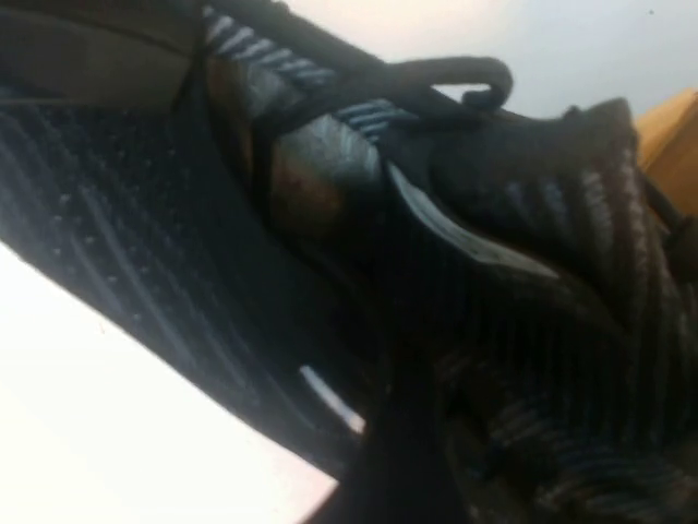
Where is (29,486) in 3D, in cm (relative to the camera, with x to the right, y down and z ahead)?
(-18.9, 13.2, 40.4)

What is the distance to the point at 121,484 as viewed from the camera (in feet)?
1.31

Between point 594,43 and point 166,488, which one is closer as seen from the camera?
point 166,488

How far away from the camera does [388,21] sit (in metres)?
0.50

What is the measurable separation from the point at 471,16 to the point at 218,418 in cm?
34.4

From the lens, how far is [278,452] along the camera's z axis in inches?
15.82

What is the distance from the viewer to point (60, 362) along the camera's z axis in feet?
1.41

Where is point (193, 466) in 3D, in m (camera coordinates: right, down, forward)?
(-0.089, 0.120, 0.402)

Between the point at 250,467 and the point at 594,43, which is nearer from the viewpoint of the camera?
the point at 250,467

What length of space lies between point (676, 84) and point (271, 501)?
394 mm

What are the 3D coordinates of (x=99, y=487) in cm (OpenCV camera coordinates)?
(-14.5, 13.2, 40.1)

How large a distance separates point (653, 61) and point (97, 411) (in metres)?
0.45

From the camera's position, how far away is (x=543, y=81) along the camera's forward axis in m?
0.47

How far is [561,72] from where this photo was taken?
0.48 metres

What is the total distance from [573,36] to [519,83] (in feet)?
0.19

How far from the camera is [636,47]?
479 mm

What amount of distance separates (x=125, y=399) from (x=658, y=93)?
417 mm

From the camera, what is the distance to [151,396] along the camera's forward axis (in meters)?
0.42

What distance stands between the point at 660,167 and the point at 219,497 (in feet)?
1.02

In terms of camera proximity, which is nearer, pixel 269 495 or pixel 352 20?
pixel 269 495

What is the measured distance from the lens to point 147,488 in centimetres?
39.9
